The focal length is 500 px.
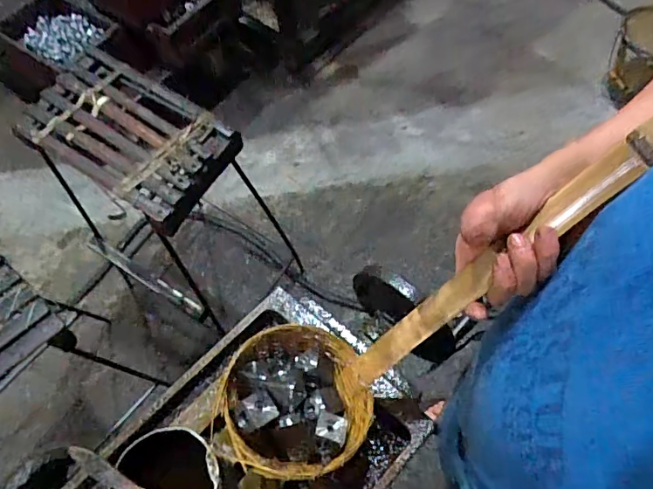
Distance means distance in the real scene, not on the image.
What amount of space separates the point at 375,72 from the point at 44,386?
1.59 meters

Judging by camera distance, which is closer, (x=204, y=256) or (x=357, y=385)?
(x=357, y=385)

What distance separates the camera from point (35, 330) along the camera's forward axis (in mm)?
888

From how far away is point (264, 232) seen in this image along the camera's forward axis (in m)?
1.64

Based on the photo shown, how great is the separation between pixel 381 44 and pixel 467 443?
1841mm

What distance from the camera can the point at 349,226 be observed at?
162.9 cm

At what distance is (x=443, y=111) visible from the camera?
1.90 meters

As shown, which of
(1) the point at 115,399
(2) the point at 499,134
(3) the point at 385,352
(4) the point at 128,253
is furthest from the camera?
(2) the point at 499,134

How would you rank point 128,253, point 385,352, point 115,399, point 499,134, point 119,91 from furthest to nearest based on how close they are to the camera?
1. point 499,134
2. point 128,253
3. point 115,399
4. point 119,91
5. point 385,352

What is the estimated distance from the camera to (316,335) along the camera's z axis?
48.6 centimetres

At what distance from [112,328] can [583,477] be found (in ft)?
5.00

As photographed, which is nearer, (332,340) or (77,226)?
(332,340)

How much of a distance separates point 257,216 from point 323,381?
1.22 metres

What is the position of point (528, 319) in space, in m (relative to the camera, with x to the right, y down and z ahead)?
(0.152, 0.056, 0.361)

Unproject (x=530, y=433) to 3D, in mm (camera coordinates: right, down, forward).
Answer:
(139, 129, 322)

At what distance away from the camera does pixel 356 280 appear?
62.6cm

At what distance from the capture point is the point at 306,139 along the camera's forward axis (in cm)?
183.2

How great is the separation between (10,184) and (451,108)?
1603 mm

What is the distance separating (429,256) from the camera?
59.47 inches

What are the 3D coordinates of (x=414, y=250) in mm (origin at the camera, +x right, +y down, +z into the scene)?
(274, 20, 1526)

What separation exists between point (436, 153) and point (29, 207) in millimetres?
1449

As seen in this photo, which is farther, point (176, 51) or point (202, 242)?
point (176, 51)

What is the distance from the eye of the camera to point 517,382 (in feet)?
1.14
